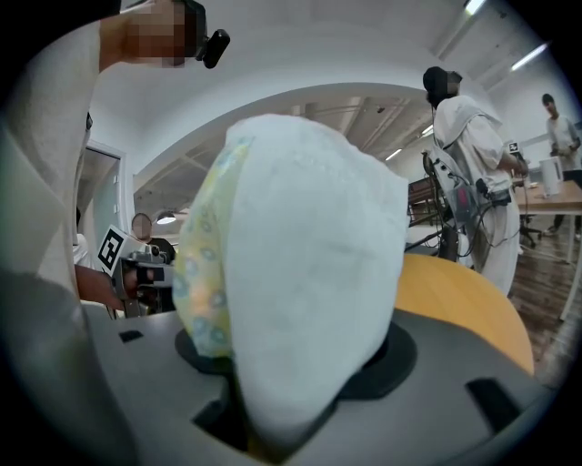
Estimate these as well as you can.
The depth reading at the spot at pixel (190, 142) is 100 cm.
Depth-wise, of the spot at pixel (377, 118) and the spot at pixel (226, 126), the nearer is the spot at pixel (226, 126).
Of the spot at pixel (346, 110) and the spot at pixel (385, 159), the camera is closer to the spot at pixel (346, 110).
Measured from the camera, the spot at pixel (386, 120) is 289 cm away.
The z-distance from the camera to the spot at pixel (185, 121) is 88 cm.
